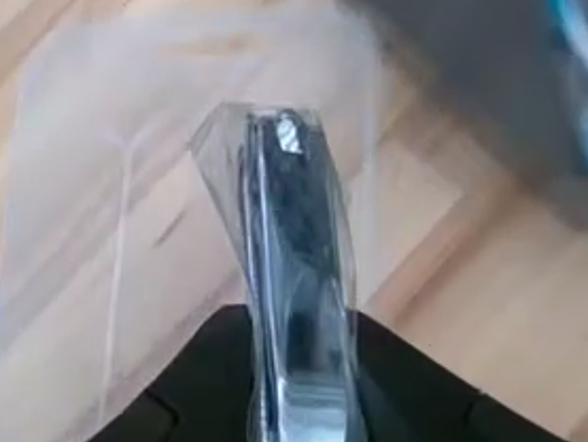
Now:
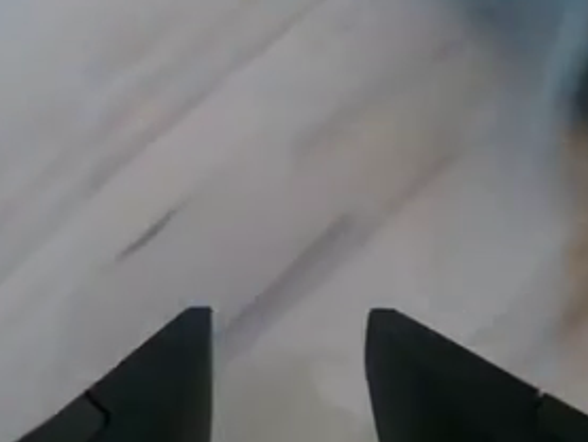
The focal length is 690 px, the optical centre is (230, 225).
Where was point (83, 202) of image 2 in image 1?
[125, 214]
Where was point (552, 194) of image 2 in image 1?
[435, 177]
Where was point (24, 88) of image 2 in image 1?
[85, 143]
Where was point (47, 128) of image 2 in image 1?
[101, 168]
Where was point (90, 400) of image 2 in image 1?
on the gripper
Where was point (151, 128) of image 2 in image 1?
[165, 161]
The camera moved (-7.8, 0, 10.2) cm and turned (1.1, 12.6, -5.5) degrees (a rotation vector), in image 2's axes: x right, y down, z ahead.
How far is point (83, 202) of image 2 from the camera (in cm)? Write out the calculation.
In image 1: (125, 214)
Lens distortion: small
Corrected for the turn = (125, 214) rotated by (-1.1, -12.6, 5.5) degrees = (-37, 209)
Disparity in x = -37 - 83 = -120 px
Pixels from centre = -37 - 230 = -267 px
Depth = (focal length * move right - pixels from centre * move ahead) / disparity = (690 * (-7.8) - (-267) * 10.2) / (-120) = (-5382 - (-2723.4)) / (-120) = -2658.6 / (-120) = 22.2 cm
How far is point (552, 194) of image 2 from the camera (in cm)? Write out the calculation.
In image 1: (435, 177)
Lens distortion: small
Corrected for the turn = (435, 177) rotated by (-1.1, -12.6, 5.5) degrees = (281, 204)
Disparity in x = 281 - 552 = -271 px
Pixels from centre = 281 - 230 = 51 px
Depth = (focal length * move right - pixels from centre * move ahead) / disparity = (690 * (-7.8) - 51 * 10.2) / (-271) = (-5382 - 520.2) / (-271) = -5902.2 / (-271) = 21.8 cm
